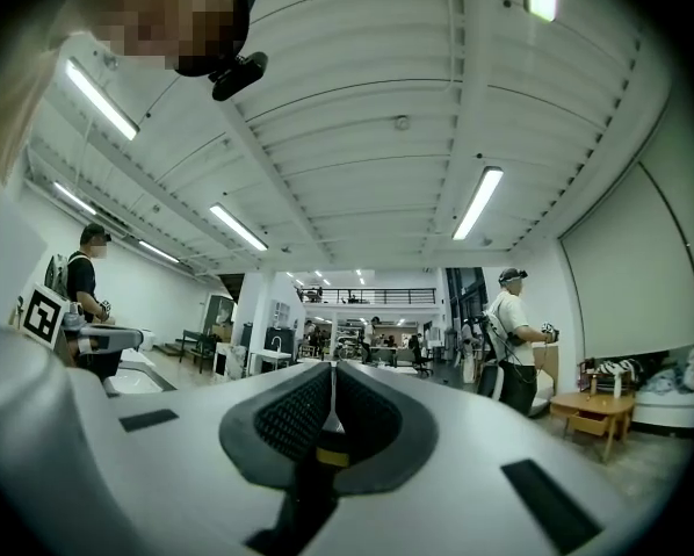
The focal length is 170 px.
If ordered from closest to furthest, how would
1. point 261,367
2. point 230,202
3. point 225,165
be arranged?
point 225,165
point 230,202
point 261,367

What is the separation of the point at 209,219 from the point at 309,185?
82.11 inches

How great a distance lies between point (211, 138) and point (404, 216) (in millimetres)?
2610

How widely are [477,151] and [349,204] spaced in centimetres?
163.0

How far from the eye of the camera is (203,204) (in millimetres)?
2168

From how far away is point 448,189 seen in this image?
177.7 cm

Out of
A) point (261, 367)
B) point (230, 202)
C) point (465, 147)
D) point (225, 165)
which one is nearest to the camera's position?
point (465, 147)

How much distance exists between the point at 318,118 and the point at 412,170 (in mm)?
1099

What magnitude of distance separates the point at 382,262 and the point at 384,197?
1639 millimetres

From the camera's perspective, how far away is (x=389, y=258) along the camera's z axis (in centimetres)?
355.8

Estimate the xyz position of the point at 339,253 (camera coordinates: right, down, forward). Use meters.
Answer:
(-0.156, -0.509, 3.617)

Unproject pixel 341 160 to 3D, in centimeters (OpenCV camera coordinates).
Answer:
(-4.3, -123.9, 164.5)

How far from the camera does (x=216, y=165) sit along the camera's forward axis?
5.136 feet

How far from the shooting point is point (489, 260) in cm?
304.4

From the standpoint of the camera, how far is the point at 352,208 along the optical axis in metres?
2.352

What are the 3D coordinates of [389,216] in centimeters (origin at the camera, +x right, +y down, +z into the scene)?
(62.6, -90.0, 246.1)

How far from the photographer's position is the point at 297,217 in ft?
7.422

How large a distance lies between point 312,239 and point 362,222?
0.848 meters

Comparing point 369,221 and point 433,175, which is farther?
point 369,221

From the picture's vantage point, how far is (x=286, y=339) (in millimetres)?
3599

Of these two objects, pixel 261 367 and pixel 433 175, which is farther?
pixel 261 367

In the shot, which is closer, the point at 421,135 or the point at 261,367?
the point at 421,135

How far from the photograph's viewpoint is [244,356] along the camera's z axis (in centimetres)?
325.2
